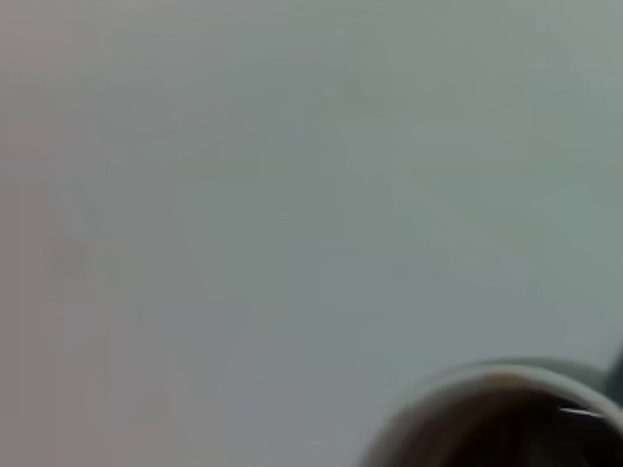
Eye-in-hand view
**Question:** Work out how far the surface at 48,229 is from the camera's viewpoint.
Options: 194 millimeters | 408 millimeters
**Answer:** 408 millimeters

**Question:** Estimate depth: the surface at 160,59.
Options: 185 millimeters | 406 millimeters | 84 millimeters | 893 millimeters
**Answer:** 406 millimeters

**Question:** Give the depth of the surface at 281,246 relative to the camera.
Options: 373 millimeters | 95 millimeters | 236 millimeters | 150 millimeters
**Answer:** 373 millimeters

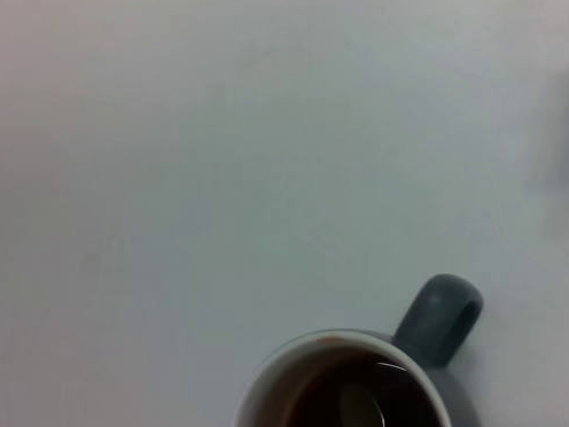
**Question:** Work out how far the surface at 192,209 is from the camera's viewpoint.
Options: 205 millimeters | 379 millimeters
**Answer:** 379 millimeters

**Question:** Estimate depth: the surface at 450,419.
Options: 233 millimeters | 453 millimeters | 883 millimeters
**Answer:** 233 millimeters

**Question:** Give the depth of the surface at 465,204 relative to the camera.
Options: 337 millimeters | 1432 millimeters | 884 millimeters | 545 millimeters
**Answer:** 337 millimeters

